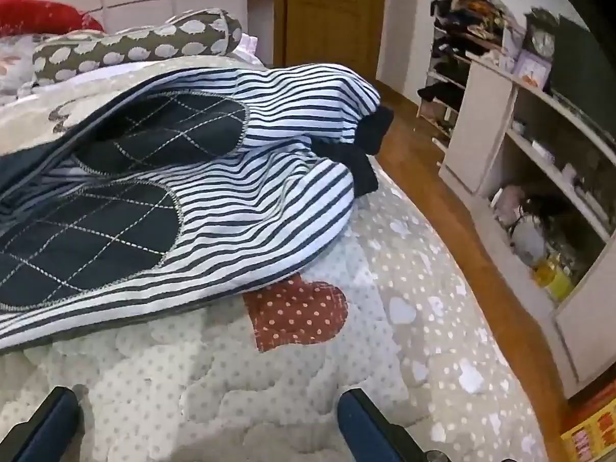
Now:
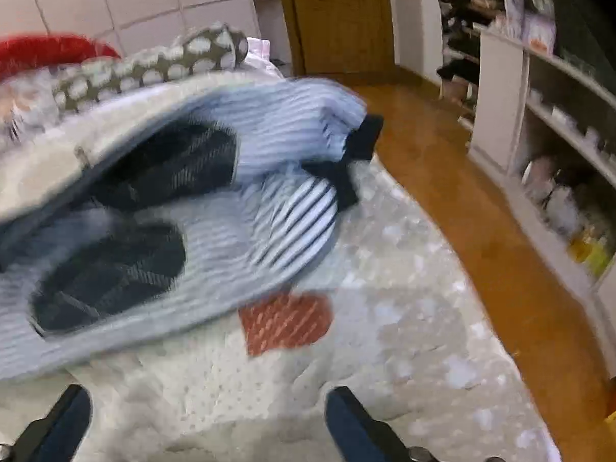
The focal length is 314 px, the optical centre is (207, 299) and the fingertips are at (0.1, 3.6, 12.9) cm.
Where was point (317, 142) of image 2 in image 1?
[332, 121]
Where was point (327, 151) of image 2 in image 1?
[342, 132]
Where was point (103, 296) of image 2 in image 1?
[76, 267]
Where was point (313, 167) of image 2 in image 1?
[326, 146]
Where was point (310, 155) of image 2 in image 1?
[324, 133]
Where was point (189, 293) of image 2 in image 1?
[185, 270]
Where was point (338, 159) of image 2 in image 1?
[352, 143]
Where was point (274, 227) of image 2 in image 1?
[286, 205]
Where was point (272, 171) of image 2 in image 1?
[278, 147]
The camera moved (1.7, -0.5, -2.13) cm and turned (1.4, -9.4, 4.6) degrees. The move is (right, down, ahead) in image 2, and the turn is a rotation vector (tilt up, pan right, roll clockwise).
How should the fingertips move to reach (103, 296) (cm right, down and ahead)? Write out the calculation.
In image 1: (76, 267)
Lens distortion: too large to triangulate
Depth ≈ 15.0 cm
Right of the camera = (x - centre x) × depth / focal length = (103 - 207) × 15.0 / 314 = -5.0 cm
Down from the camera = (y - centre y) × depth / focal length = (296 - 299) × 15.0 / 314 = -0.1 cm
From the fingertips = (right, down, depth) - fingertips = (-5.0, -0.1, 15.0) - (0.1, 3.6, 12.9) = (-5.1, -3.7, 2.1) cm
Is that point where the fingertips would close? no
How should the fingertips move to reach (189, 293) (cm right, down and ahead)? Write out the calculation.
In image 1: (185, 270)
Lens distortion: small
Corrected for the turn = (185, 270) rotated by (-1.4, 9.4, -4.6) degrees = (235, 277)
Shift in x = 235 - 189 = 46 px
Pixels from centre = 235 - 207 = 28 px
Depth = (focal length × move right - pixels from centre × move ahead) / shift = (314 × 1.7 - 28 × (-2.13)) / 46 = (533.8 - (-59.64)) / 46 = 593.44 / 46 = 12.9 cm
Right of the camera = (x - centre x) × depth / focal length = (189 - 207) × 12.9 / 314 = -0.7 cm
Down from the camera = (y - centre y) × depth / focal length = (293 - 299) × 12.9 / 314 = -0.2 cm
From the fingertips = (right, down, depth) - fingertips = (-0.7, -0.2, 12.9) - (0.1, 3.6, 12.9) = (-0.8, -3.8, 0.0) cm
Is that point where the fingertips would close? no
